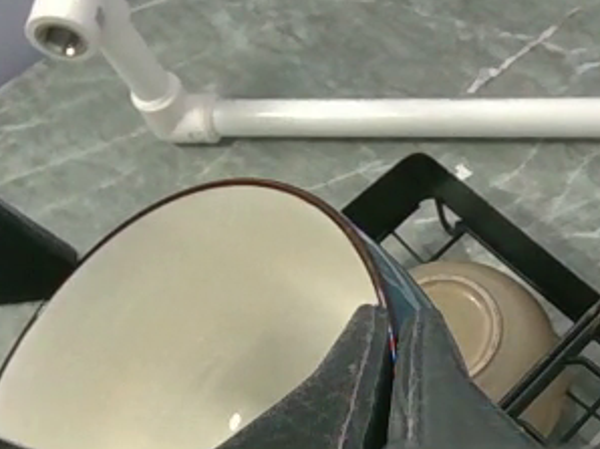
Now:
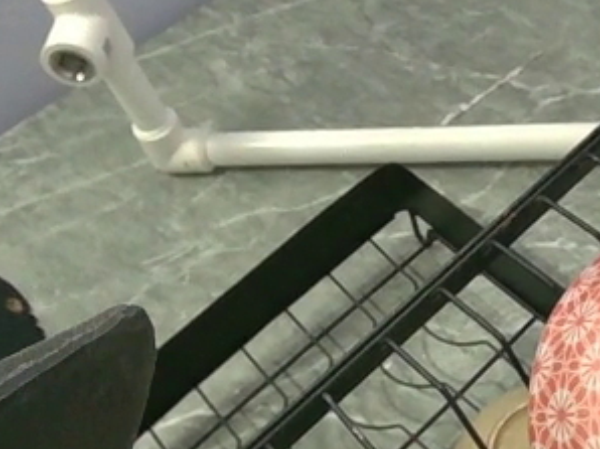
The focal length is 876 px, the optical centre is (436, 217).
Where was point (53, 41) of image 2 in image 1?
[38, 12]
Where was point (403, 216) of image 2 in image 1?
[429, 204]
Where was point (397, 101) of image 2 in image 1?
[420, 64]
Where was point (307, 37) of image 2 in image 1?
out of view
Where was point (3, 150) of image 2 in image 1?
out of view
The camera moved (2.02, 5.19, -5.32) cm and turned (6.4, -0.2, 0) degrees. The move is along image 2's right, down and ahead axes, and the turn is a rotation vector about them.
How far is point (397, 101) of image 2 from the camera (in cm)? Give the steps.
Match in image 1: (420, 64)
Lens distortion: small
Without the rotation = (420, 64) rotated by (-6.4, 0.2, 0) degrees = (423, 163)
Parallax in y = 163 - 101 = 62 px
Pixels from centre = 163 - 217 = -54 px
Depth = (focal length × move down - pixels from centre × move ahead) / parallax = (876 × 5.19 - (-54) × (-5.32)) / 62 = (4546.44 - 287.28) / 62 = 4259.16 / 62 = 68.7 cm
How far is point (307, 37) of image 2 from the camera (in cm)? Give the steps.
Match in image 1: out of view, so can't triangulate
Depth by eye ≈ 74.4 cm
